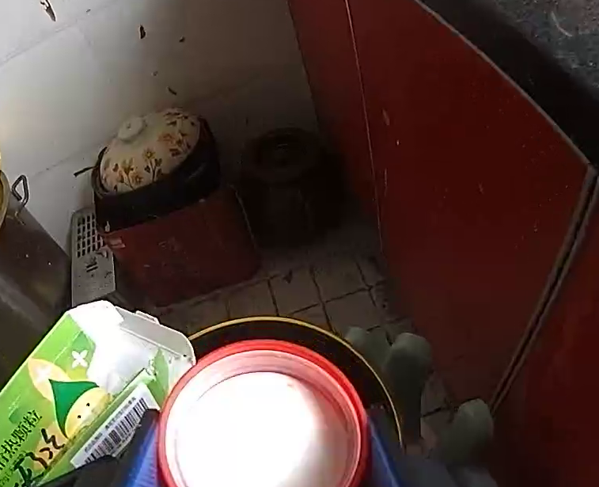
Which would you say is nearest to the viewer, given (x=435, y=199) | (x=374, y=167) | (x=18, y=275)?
(x=435, y=199)

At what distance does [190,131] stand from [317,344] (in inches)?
24.13

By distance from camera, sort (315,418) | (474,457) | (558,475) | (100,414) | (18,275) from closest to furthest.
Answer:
(315,418), (100,414), (558,475), (474,457), (18,275)

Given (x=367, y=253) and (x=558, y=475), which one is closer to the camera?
(x=558, y=475)

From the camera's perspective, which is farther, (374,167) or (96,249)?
(96,249)

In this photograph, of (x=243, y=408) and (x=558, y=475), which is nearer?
(x=243, y=408)

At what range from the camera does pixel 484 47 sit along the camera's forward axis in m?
0.195

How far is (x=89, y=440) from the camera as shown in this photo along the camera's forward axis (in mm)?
150

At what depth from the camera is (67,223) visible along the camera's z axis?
1.133m

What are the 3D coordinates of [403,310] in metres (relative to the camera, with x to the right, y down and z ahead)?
(0.208, 0.130, 0.951)

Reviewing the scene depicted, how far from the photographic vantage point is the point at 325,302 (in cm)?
99.6

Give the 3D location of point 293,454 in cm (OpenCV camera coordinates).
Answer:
(-0.1, 5.0, 10.8)

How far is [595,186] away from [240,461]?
206mm

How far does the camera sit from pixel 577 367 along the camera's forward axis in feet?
0.893

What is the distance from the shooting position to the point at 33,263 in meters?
0.877

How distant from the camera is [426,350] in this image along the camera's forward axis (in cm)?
41.7

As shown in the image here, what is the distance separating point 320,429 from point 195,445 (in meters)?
0.031

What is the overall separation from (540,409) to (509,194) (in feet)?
0.587

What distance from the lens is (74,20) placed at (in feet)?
2.552

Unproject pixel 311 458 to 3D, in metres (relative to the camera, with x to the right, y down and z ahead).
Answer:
(0.003, 0.050, 0.107)

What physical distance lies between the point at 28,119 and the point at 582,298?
1022 millimetres

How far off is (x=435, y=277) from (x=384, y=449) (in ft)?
1.658

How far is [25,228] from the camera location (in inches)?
34.27
